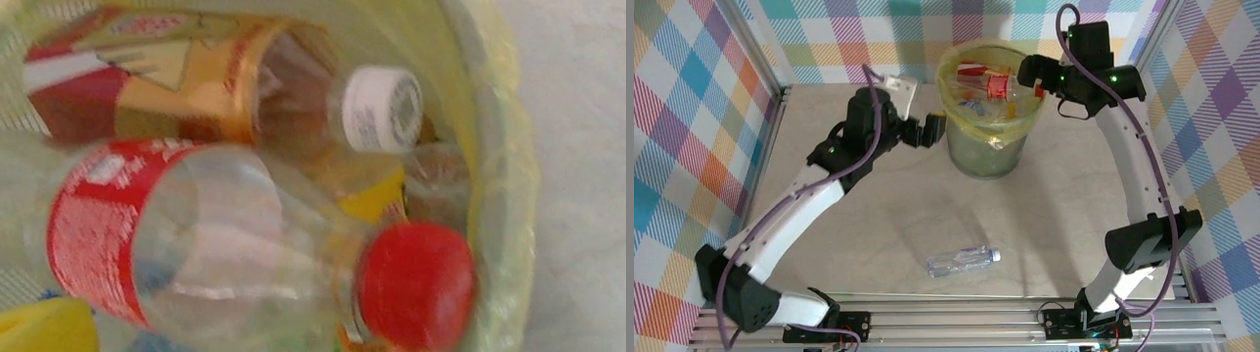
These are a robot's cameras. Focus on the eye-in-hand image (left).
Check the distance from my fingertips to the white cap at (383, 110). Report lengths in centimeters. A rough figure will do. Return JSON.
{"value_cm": 9}
